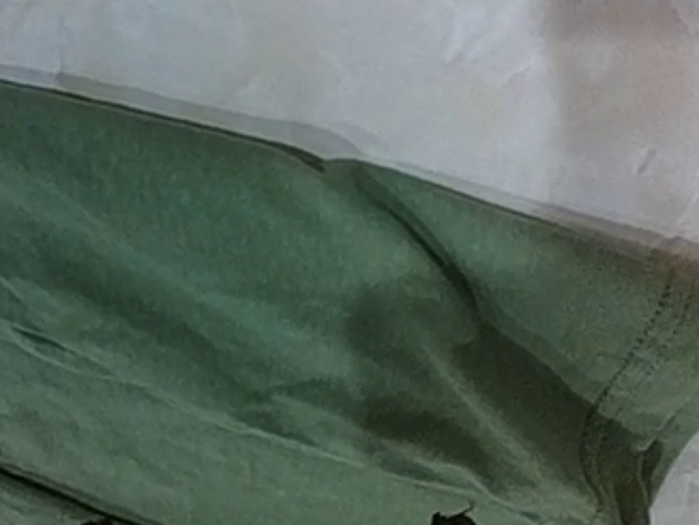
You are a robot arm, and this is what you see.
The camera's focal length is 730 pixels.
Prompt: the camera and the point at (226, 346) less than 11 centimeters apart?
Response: No.

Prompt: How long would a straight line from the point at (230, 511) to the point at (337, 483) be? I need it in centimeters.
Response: My estimate is 4.2 centimeters.

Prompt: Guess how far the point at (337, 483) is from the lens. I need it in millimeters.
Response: 227 millimeters, roughly.

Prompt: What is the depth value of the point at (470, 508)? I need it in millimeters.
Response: Looks like 224 millimeters.

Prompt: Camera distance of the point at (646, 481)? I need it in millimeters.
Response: About 209 millimeters.

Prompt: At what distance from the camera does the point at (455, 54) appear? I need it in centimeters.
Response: About 16.9 centimeters from the camera.

